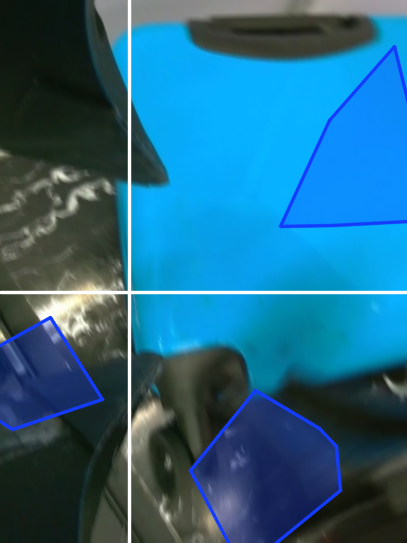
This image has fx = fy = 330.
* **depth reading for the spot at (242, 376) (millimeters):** 244
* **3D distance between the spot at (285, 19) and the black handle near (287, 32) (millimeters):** 23
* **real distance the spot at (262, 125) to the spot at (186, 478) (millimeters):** 426
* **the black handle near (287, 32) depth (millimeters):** 360
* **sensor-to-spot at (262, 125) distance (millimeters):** 310
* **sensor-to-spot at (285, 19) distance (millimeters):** 368
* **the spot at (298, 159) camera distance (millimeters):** 302
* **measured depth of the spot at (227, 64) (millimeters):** 328
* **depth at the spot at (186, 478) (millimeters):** 424
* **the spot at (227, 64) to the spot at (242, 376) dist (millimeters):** 298
